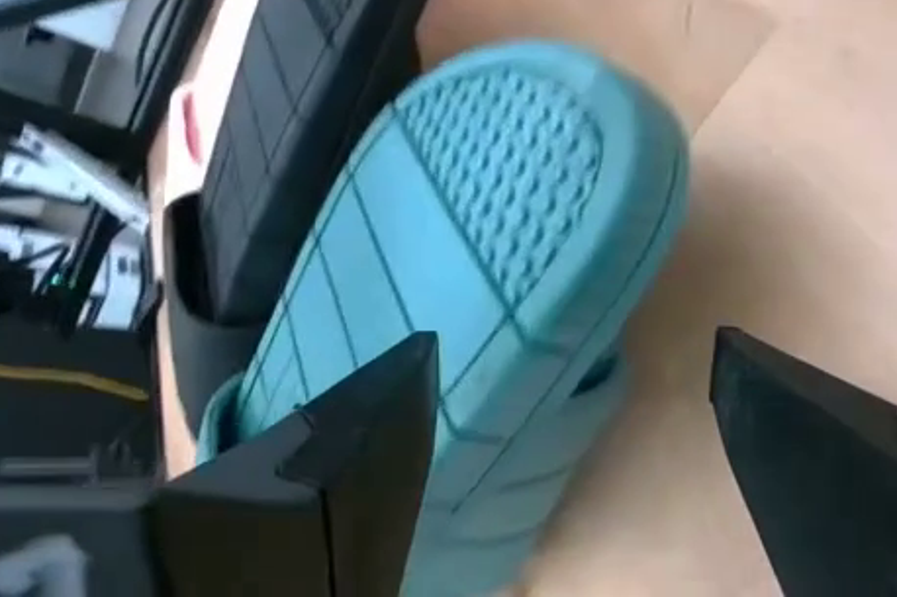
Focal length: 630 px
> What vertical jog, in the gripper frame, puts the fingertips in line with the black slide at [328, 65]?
Up: 0.041 m
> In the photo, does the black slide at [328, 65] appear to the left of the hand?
Yes
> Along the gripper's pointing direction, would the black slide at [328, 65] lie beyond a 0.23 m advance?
No
